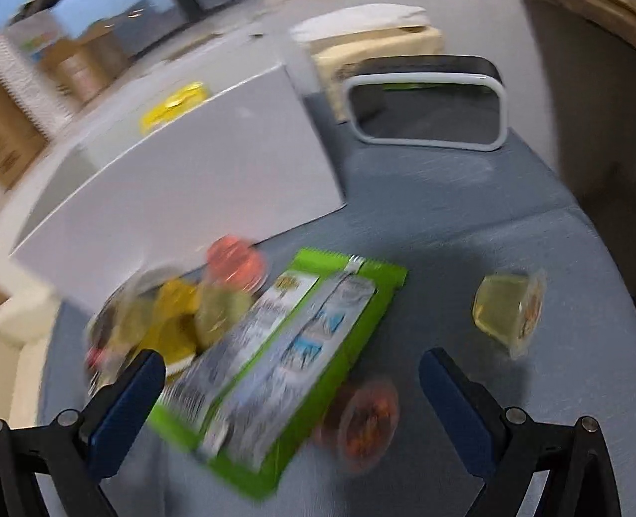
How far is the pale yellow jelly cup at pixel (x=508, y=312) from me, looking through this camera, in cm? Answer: 12.1 cm.
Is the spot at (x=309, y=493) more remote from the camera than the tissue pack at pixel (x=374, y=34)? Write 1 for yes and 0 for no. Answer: 0
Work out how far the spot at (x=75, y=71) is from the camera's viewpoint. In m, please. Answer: 0.497 m.
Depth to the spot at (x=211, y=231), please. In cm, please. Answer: 21.5 cm.
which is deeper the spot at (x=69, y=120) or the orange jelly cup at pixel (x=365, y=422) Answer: The spot at (x=69, y=120).
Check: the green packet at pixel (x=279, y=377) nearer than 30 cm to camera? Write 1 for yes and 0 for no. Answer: 1
